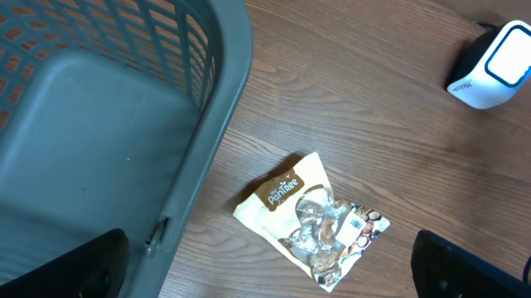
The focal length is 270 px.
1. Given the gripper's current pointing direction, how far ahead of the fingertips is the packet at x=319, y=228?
0.249 meters
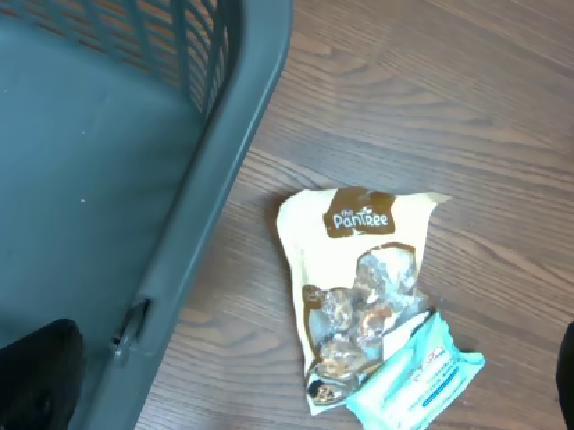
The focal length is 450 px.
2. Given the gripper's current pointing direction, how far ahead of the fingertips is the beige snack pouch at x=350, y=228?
0.273 meters
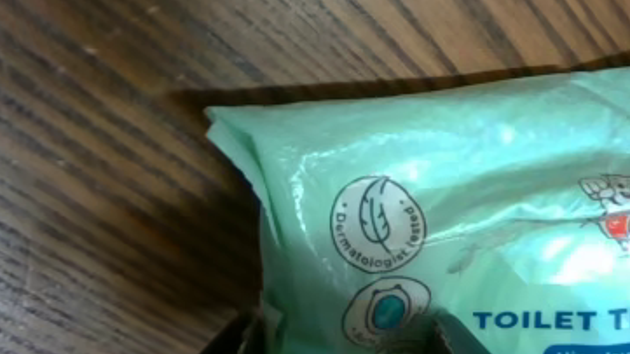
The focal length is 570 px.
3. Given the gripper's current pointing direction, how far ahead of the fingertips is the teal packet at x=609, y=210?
0.011 meters
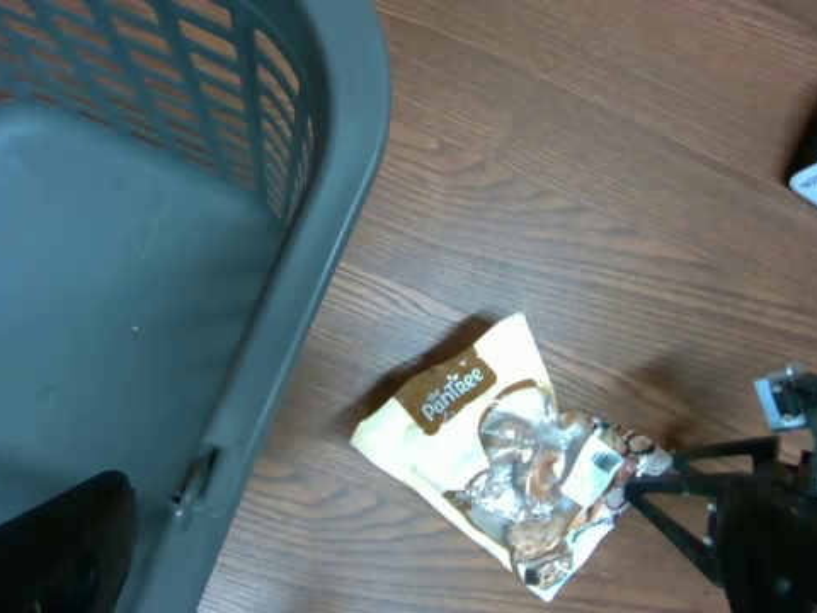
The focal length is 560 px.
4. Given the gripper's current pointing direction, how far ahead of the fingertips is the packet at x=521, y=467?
0.251 meters
